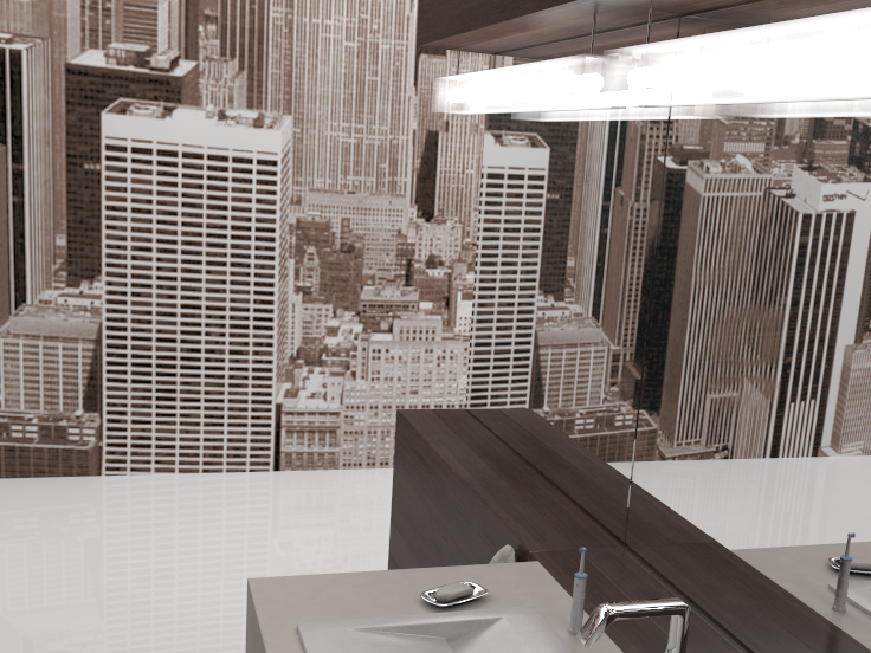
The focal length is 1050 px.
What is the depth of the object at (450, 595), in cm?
161.9
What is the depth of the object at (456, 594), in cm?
161.8
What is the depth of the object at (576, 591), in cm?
152.6
